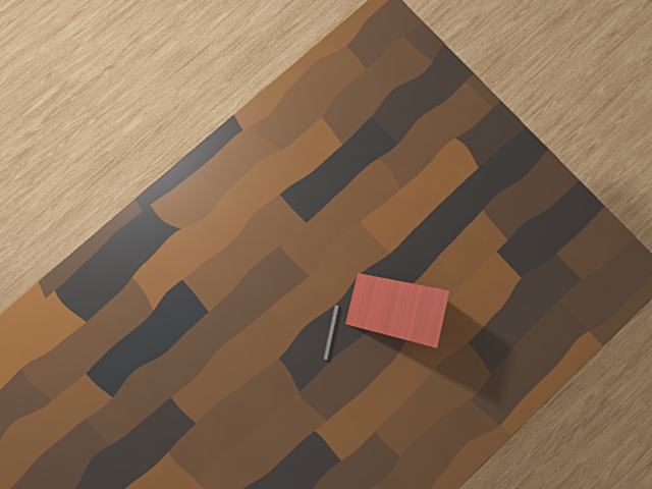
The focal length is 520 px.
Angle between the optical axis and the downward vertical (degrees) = 7
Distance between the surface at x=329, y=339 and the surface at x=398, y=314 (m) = 0.11
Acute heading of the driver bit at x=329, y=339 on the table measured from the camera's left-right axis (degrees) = 78
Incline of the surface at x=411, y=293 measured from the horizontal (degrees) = 34
